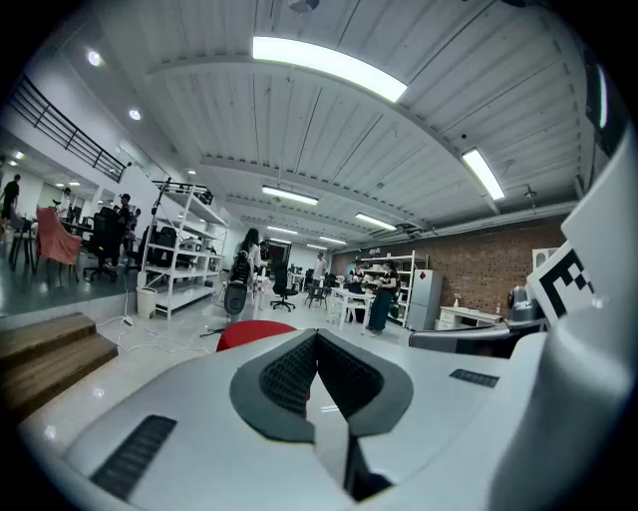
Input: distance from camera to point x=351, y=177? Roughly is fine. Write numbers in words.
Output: Two hundred forty-four centimetres.
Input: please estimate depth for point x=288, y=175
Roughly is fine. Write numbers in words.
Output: Two hundred fifty-two centimetres.
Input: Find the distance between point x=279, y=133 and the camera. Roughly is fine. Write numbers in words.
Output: One hundred sixty-eight centimetres.
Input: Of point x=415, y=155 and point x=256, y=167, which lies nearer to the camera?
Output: Point x=415, y=155.
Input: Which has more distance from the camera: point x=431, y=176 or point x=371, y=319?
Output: Point x=371, y=319.
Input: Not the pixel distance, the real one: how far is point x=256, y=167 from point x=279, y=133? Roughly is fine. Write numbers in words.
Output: Ninety centimetres.
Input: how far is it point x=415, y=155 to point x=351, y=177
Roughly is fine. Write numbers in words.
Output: One hundred twelve centimetres.
